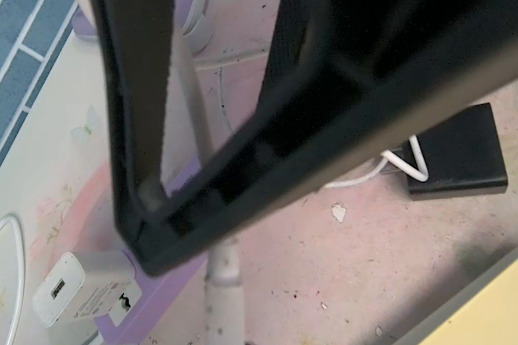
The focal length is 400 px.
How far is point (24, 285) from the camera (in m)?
0.41
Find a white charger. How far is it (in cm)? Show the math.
Pixel: (90, 287)
Edges: (37, 289), (139, 287)
Span in pixels = √((139 − 37)² + (289 − 287)²) = 102 px
Physical span ≈ 7.2 cm
Depth = focal length × physical span / span in pixels = 400 × 7.2 / 102 = 28.2 cm
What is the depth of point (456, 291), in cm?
23.4
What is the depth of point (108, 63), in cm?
7.4
